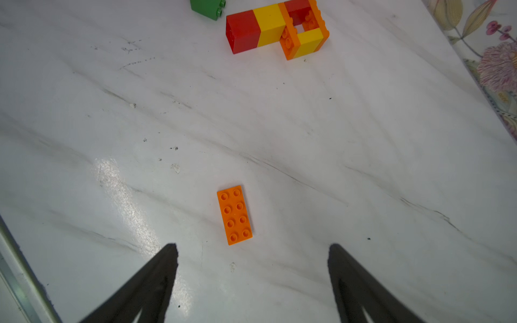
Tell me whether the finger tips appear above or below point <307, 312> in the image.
above
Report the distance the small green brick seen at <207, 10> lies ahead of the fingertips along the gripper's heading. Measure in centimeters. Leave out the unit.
25.1
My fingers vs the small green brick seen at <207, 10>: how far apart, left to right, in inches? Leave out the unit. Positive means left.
+2.6
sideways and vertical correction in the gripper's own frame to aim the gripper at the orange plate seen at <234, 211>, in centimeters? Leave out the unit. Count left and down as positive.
(+2.5, +7.6)
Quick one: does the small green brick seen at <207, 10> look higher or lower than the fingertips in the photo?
higher
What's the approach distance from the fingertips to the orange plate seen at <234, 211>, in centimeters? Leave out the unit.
11.4
